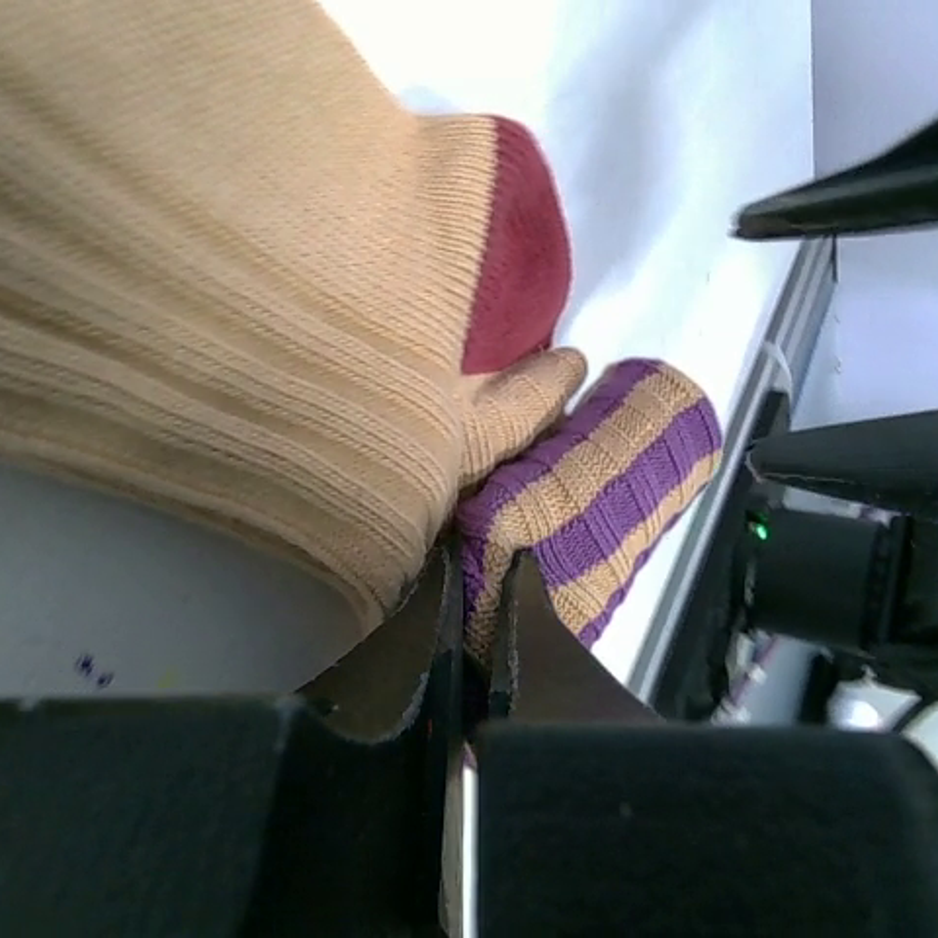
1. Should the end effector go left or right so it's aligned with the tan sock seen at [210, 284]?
Left
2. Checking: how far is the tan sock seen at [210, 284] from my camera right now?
0.097 meters
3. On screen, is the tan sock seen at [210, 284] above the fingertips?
Yes
